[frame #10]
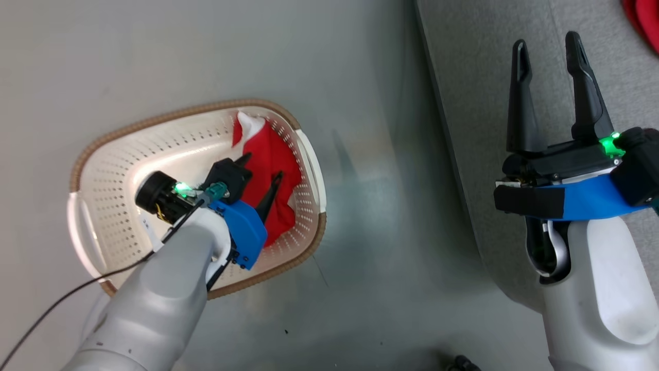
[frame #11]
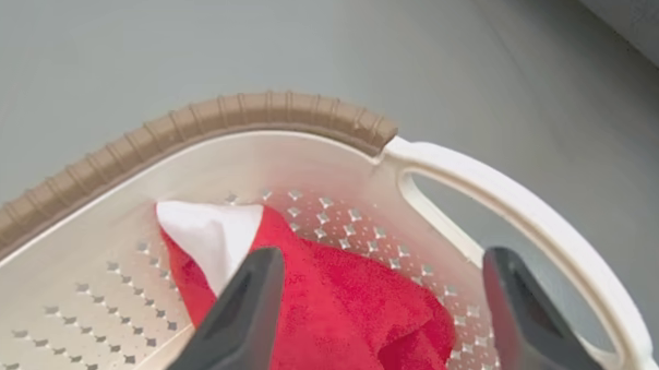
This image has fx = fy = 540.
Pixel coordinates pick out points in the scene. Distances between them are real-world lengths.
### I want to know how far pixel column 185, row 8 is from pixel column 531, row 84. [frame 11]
Roughly 9.9 inches

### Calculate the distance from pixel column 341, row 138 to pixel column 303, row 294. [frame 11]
Roughly 2.1 inches

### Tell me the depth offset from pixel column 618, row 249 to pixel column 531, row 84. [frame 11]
Roughly 2.0 inches

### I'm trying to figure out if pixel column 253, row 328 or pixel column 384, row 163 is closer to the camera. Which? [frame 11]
Pixel column 253, row 328

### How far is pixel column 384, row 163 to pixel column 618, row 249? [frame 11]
Roughly 9.4 inches

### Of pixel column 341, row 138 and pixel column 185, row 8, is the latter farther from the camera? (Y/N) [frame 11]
Y

